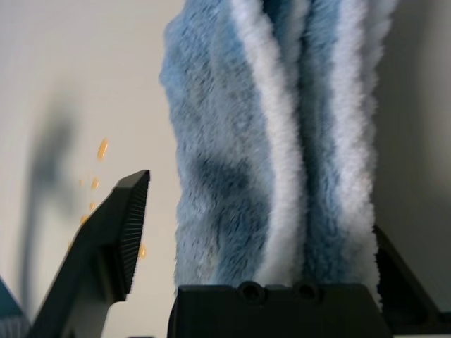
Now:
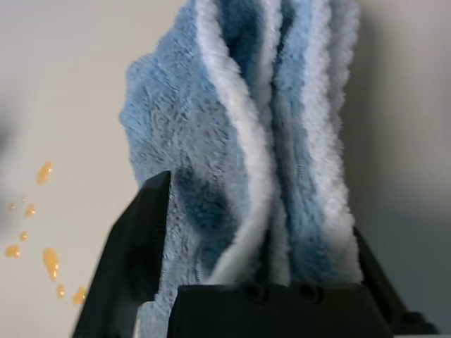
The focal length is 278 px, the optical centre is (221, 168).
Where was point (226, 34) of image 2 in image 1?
out of view
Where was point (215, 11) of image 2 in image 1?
out of view
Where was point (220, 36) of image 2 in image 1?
out of view
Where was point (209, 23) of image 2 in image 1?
out of view
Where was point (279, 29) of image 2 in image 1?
out of view
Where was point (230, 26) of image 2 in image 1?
out of view
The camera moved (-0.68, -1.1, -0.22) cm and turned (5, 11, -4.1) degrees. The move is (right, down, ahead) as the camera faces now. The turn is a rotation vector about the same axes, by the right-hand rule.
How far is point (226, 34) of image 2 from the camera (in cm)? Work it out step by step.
Match in image 1: out of view, so can't triangulate
Estimated depth: about 10.8 cm
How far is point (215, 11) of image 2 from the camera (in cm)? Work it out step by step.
Match in image 1: out of view, so can't triangulate
Estimated depth: about 10.1 cm
